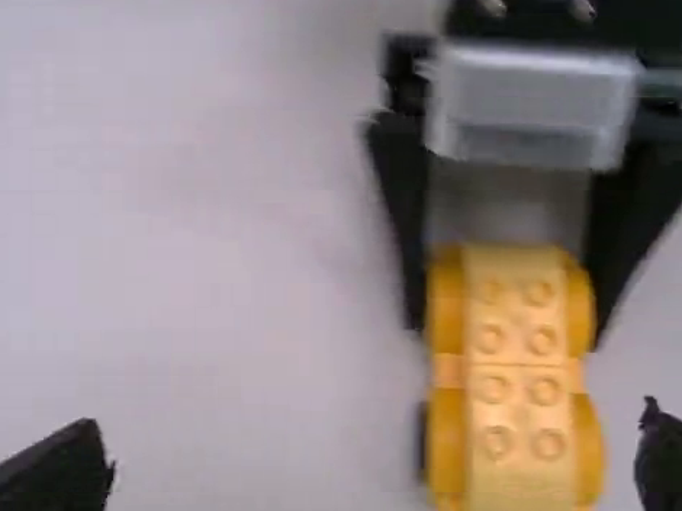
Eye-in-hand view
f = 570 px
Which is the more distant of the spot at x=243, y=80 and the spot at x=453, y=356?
spot at x=243, y=80

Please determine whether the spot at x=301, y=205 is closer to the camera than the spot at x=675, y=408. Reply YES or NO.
NO

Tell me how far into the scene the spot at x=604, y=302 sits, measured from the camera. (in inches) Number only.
7.6

